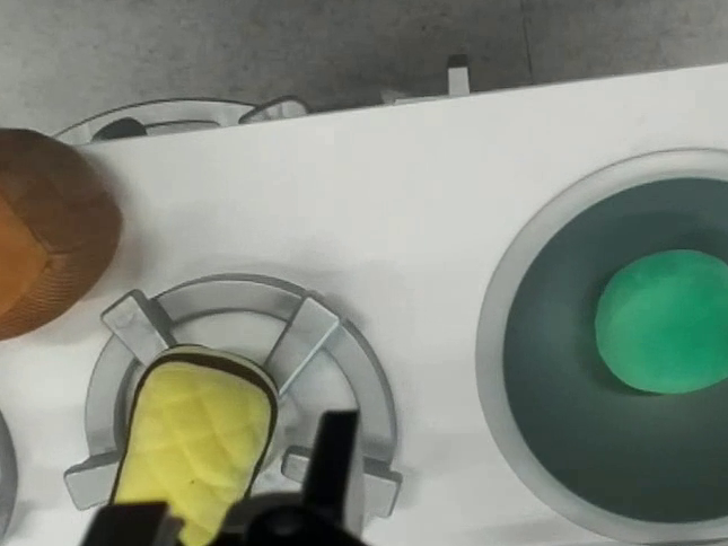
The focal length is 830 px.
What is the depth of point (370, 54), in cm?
85.5
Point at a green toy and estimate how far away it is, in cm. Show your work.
Position in the image: (674, 322)
Edge pixels: (673, 249), (673, 394)
Size in pixels = 394 - 249 = 145 px
Physical size: about 6.1 cm
Distance from the camera = focal length * physical size / size in pixels = 830 * 6.1 / 145 = 34.9 cm
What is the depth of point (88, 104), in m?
0.883
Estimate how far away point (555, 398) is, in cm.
35.6
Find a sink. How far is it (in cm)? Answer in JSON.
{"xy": [680, 458], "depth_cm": 36.0}
